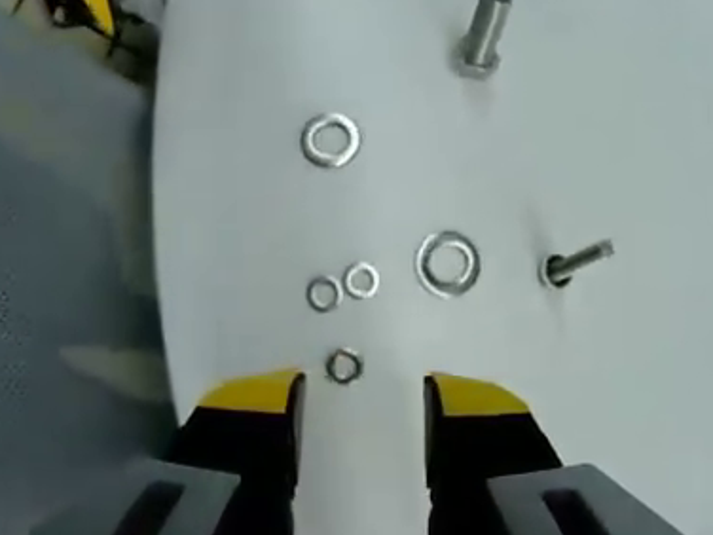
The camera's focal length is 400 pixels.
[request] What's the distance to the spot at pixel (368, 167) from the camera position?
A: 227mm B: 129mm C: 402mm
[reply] A
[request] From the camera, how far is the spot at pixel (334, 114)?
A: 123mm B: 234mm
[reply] B
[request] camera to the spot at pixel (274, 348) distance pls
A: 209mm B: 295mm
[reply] A
